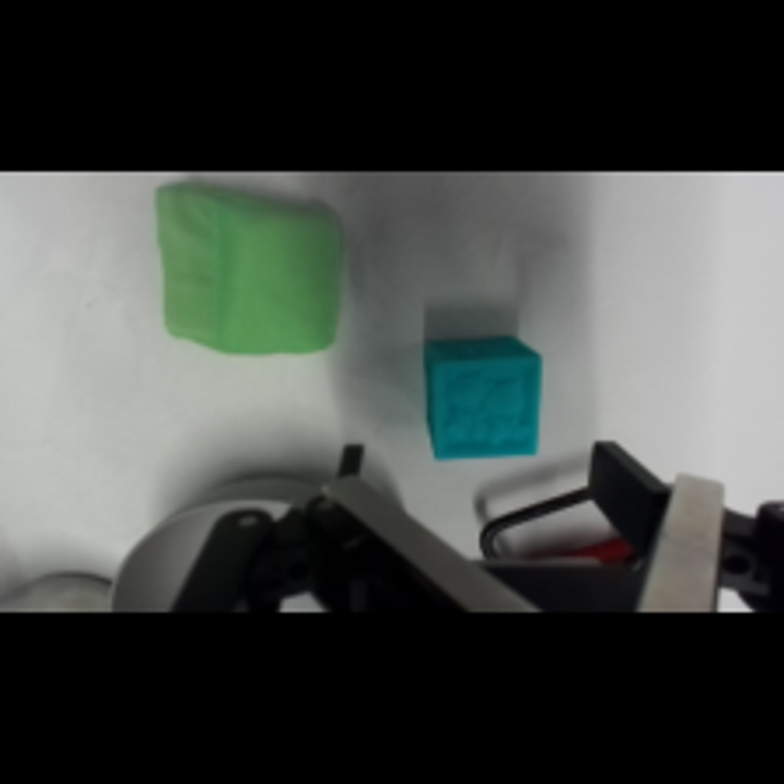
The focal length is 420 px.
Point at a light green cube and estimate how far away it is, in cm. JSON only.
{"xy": [243, 274], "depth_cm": 20.0}
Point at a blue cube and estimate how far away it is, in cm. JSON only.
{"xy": [484, 397], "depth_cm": 21.7}
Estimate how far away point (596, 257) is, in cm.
24.1
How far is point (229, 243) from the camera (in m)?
0.20
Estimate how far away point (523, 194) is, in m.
0.23
